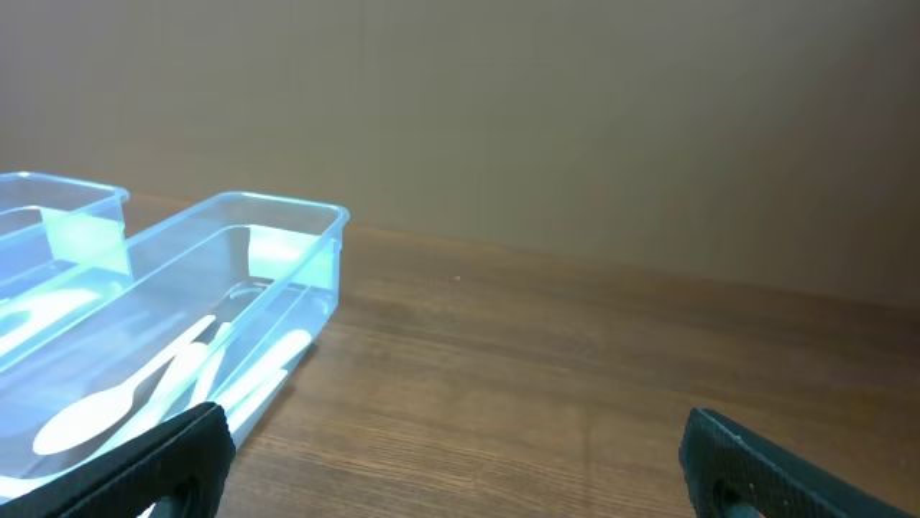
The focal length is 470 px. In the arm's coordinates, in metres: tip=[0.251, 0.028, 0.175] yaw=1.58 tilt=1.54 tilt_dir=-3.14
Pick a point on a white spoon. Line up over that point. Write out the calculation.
White spoon: pixel (94, 412)
Spot straight below the gripper: below the picture
Error right in the picture ≈ -0.229 m
Error up in the picture ≈ 0.166 m
Picture right, in the arm's axes = (cos(yaw), sin(yaw)) = (cos(1.58), sin(1.58)) = (-0.009, 1.000)
Picture up, in the arm's axes = (-sin(yaw), cos(yaw)) = (-1.000, -0.009)
Move = error right * picture right + error up * picture up = -0.229 * (-0.009, 1.000) + 0.166 * (-1.000, -0.009) = (-0.164, -0.230) m
Target = tip + move = (0.251, 0.028) + (-0.164, -0.230) = (0.087, -0.202) m
Distance to move = sqrt((-0.164)^2 + (-0.230)^2) = 0.282 m
Lined up to begin with (within 0.02 m)? 0.282 >= 0.02, so no
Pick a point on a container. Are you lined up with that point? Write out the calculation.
Container: pixel (235, 261)
Spot straight below the gripper: below the picture
Error right in the picture ≈ -0.209 m
Error up in the picture ≈ 0.351 m
Picture right, in the arm's axes = (cos(yaw), sin(yaw)) = (cos(1.58), sin(1.58)) = (-0.009, 1.000)
Picture up, in the arm's axes = (-sin(yaw), cos(yaw)) = (-1.000, -0.009)
Move = error right * picture right + error up * picture up = -0.209 * (-0.009, 1.000) + 0.351 * (-1.000, -0.009) = (-0.349, -0.212) m
Target = tip + move = (0.251, 0.028) + (-0.349, -0.212) = (-0.098, -0.184) m
Distance to move = sqrt((-0.349)^2 + (-0.212)^2) = 0.408 m
Lined up (within 0.02 m)? 0.408 >= 0.02, so no
